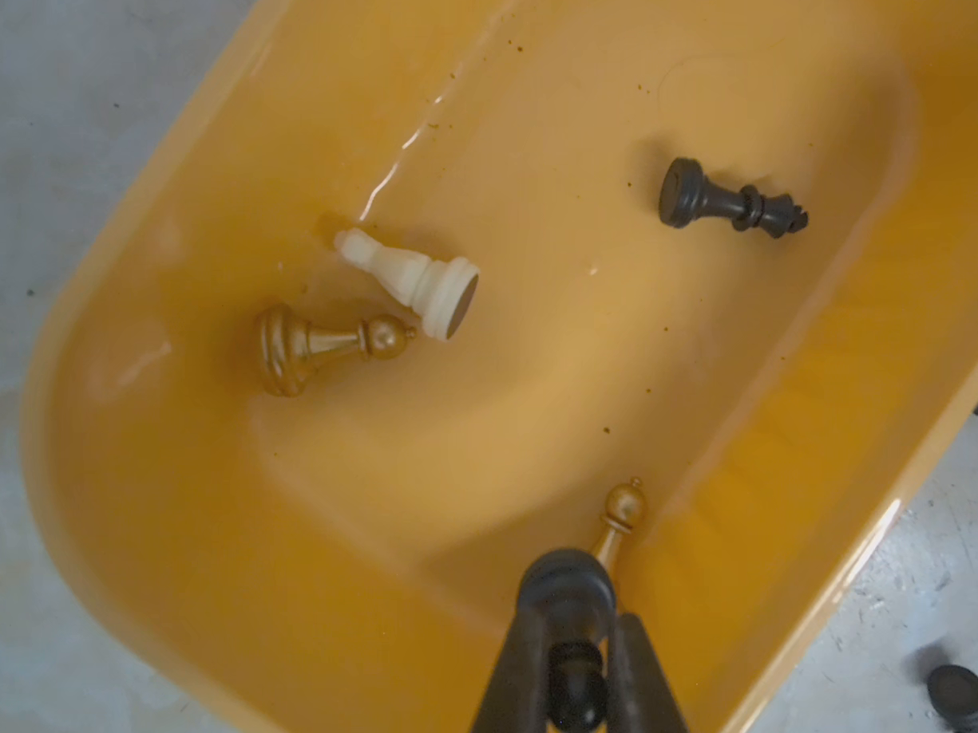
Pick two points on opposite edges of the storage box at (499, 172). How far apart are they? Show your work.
Actual span ~ 16.1 cm
Edges: (257, 5), (913, 458)
Apparent span = sqrt((913 - 257)**2 + (458 - 5)**2) = 797 px
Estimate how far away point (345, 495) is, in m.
0.17
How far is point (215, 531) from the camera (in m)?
0.14
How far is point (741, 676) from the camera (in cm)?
11.9
